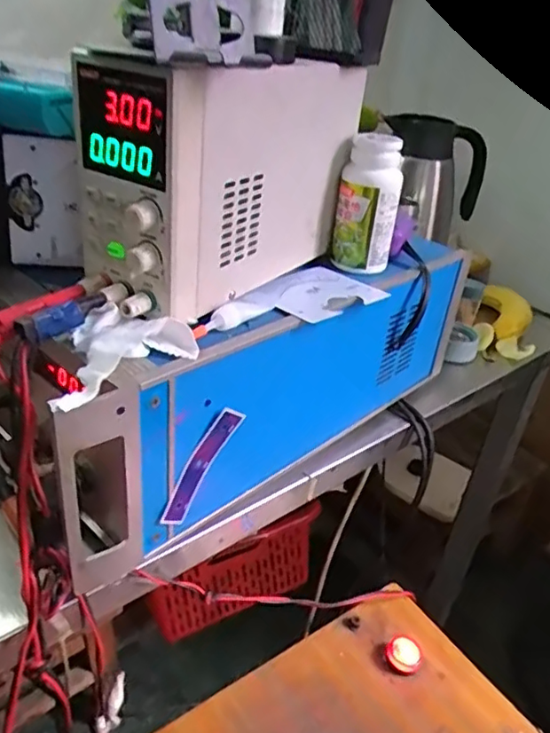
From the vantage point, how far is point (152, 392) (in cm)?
33.0

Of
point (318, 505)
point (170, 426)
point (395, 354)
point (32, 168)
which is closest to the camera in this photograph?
point (170, 426)

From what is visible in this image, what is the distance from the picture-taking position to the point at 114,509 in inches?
17.08

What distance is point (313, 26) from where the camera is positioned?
436mm

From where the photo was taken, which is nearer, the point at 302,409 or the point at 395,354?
the point at 302,409

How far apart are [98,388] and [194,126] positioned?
151 mm

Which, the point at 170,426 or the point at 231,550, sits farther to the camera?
the point at 231,550

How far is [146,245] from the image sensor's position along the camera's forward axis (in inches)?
13.70

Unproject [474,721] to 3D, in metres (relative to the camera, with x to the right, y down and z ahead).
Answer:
(0.157, 0.280, 0.461)

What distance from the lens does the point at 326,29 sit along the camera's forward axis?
0.432 metres

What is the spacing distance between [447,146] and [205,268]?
54.6 centimetres

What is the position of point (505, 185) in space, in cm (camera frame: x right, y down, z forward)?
(51.3, -40.2, 130.0)

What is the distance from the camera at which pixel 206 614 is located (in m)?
1.015

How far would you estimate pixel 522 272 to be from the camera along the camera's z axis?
4.609 ft

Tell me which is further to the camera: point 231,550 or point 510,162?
point 510,162

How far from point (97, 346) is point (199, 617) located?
31.88 inches

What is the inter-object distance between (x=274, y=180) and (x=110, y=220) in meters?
0.120

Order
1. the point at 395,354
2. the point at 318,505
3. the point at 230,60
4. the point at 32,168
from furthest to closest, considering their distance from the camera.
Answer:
the point at 318,505 > the point at 395,354 > the point at 32,168 > the point at 230,60

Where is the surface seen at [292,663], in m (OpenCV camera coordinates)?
(0.014, 0.241, 0.474)

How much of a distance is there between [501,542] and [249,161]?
1391 millimetres

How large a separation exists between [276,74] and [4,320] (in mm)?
223

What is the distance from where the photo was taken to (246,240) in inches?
16.02

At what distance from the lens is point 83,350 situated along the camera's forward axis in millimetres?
343
